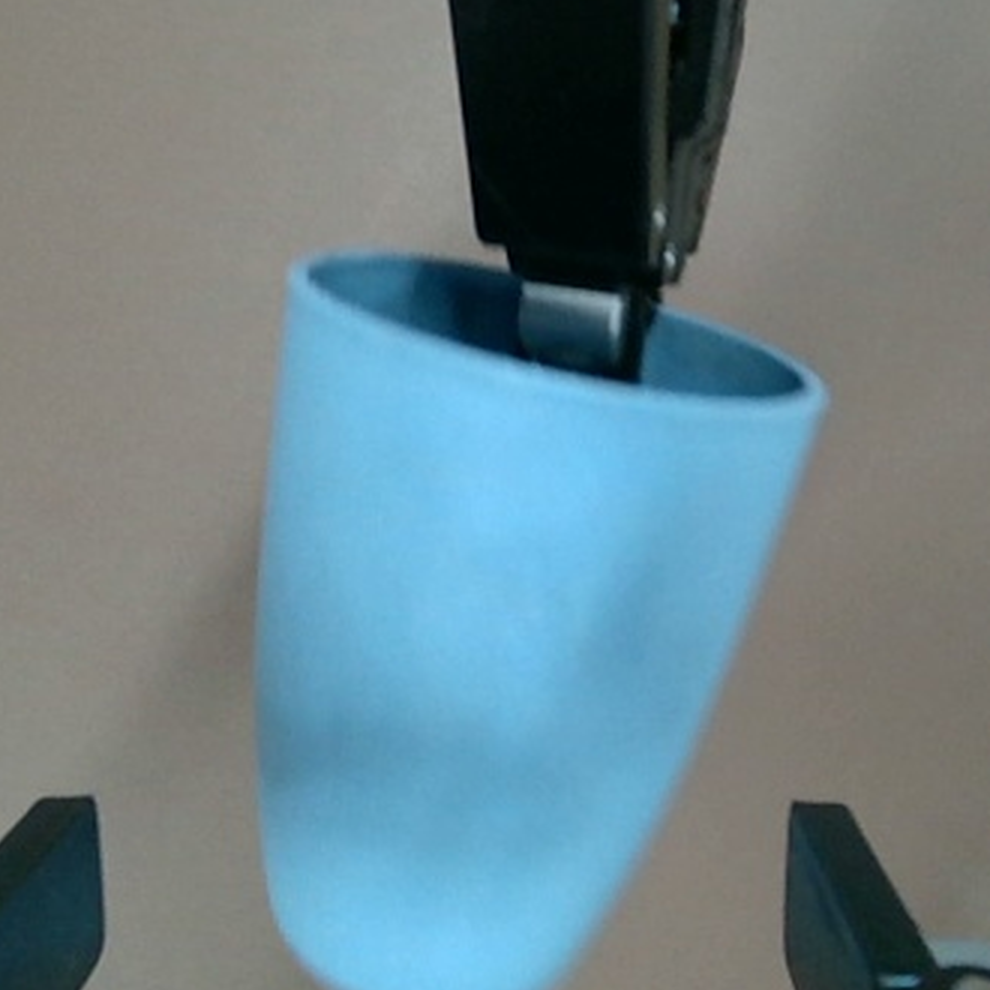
**Question:** What horizontal-and-vertical displacement aligns the gripper with the smooth light-blue tapered plastic cup at (x=517, y=553)? (Unit: inches) Roughly is fine.
**Answer:** Right: 0 inches, up: 1 inch.

**Question:** Teleop check — nudging the hand 8 inches forward, would it still be short of the smooth light-blue tapered plastic cup at (x=517, y=553)?
**Answer:** No.

